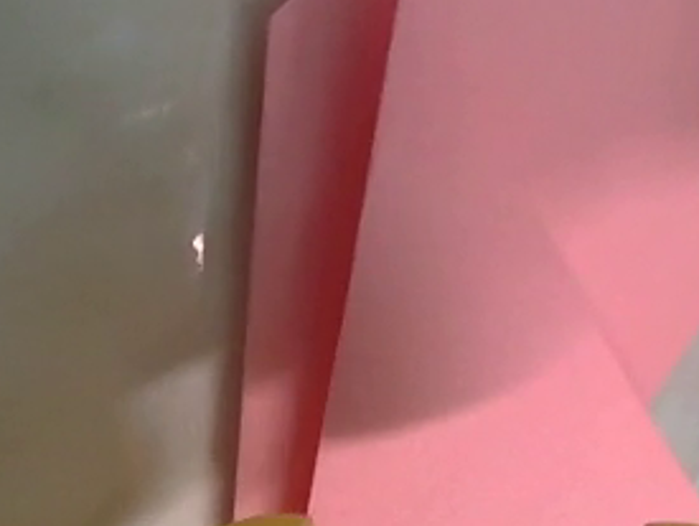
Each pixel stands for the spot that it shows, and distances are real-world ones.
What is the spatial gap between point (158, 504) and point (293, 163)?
3.7cm

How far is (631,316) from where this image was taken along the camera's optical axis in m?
0.150

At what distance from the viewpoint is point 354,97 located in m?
0.101

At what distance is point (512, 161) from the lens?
11.8 cm

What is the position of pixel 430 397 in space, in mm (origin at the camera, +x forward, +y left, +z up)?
(122, -10, -16)

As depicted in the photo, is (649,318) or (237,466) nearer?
(237,466)

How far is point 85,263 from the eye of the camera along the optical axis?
0.090 meters

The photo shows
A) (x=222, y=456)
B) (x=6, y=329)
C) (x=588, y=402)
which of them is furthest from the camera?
(x=588, y=402)

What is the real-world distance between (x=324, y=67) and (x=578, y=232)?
51 millimetres

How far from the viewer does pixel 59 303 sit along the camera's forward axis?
3.53 inches

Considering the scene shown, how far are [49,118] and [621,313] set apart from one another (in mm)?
93

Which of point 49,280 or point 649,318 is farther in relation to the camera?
point 649,318

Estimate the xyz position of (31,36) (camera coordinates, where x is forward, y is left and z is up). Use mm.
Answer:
(80, 24, 18)

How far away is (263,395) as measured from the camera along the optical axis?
0.107 metres

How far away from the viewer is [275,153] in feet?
0.319

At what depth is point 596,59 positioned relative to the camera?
12.2 cm

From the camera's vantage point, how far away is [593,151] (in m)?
0.128

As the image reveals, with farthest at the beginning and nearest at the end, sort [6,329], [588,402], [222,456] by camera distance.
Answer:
[588,402] > [222,456] > [6,329]

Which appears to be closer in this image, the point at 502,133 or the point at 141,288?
the point at 141,288

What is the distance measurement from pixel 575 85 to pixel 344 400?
47 millimetres

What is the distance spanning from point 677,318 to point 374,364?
0.229 feet

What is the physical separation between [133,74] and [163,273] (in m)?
0.019

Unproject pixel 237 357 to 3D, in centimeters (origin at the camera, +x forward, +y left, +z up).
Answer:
(10.4, 1.1, -0.9)
